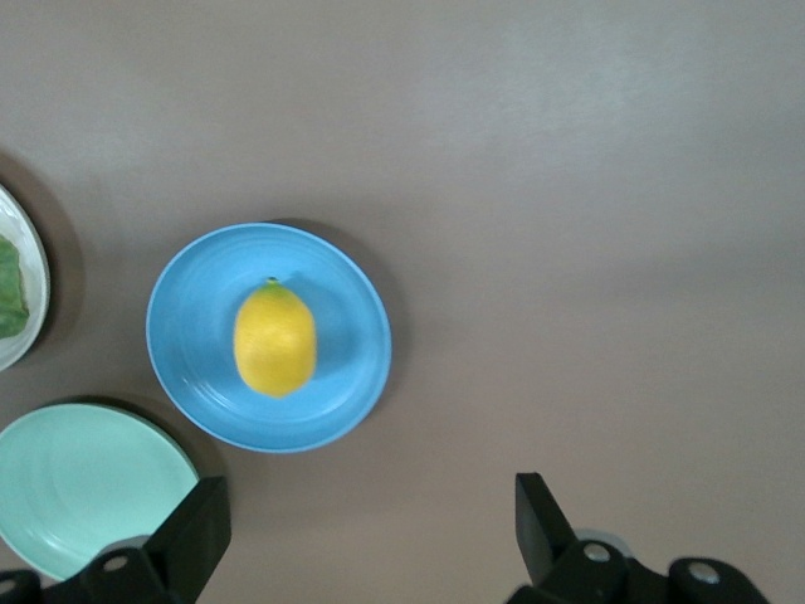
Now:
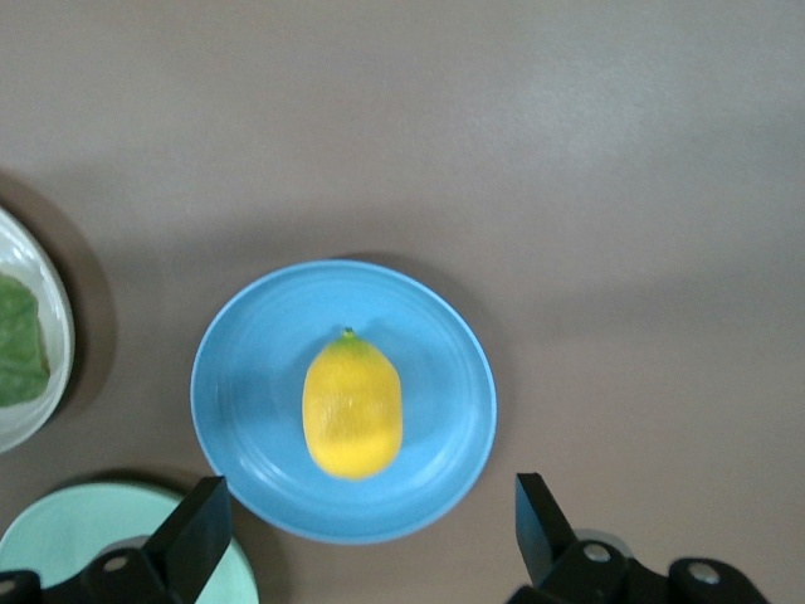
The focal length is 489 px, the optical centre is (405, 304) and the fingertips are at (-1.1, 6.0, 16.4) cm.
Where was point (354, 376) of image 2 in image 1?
[273, 313]
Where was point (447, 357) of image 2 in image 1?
[353, 306]
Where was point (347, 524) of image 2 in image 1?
[273, 437]
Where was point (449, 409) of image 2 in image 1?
[355, 347]
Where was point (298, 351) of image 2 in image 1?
[236, 297]
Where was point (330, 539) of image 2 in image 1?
[257, 448]
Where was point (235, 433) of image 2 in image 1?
[185, 364]
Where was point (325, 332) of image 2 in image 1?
[257, 282]
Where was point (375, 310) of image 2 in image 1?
[297, 265]
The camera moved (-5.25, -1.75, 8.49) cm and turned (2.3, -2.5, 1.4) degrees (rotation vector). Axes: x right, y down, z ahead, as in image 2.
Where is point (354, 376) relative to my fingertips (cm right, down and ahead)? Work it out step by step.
In image 1: (273, 313)
Lens distortion: small
Without the rotation = (273, 313) rotated by (-2.3, 2.5, -1.4) degrees = (296, 335)
Shift in x = 296 - 354 = -58 px
Pixels from centre = 296 - 405 = -109 px
Depth = (focal length * move right - pixels from centre * move ahead) / shift = (489 * (-5.25) - (-109) * 8.49) / (-58) = (-2567.25 - (-925.41)) / (-58) = -1641.84 / (-58) = 28.3 cm
Right of the camera = (x - centre x) * depth / focal length = (354 - 405) * 28.3 / 489 = -3.0 cm
Down from the camera = (y - centre y) * depth / focal length = (376 - 304) * 28.3 / 489 = 4.2 cm
From the fingertips = (right, down, depth) - fingertips = (-3.0, 4.2, 28.3) - (-1.1, 6.0, 16.4) = (-1.9, -1.8, 11.9) cm
Is that point where the fingertips would close? no
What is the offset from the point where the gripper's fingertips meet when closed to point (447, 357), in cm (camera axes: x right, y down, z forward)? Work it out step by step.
In image 1: (353, 306)
Lens distortion: small
Without the rotation = (353, 306) rotated by (-2.3, 2.5, -1.4) degrees = (375, 327)
Shift in x = 375 - 447 = -72 px
Pixels from centre = 375 - 405 = -30 px
Depth = (focal length * move right - pixels from centre * move ahead) / shift = (489 * (-5.25) - (-30) * 8.49) / (-72) = (-2567.25 - (-254.7)) / (-72) = -2312.55 / (-72) = 32.1 cm
Right of the camera = (x - centre x) * depth / focal length = (447 - 405) * 32.1 / 489 = 2.8 cm
Down from the camera = (y - centre y) * depth / focal length = (357 - 304) * 32.1 / 489 = 3.5 cm
From the fingertips = (right, down, depth) - fingertips = (2.8, 3.5, 32.1) - (-1.1, 6.0, 16.4) = (3.9, -2.5, 15.7) cm
Is that point where the fingertips would close? no
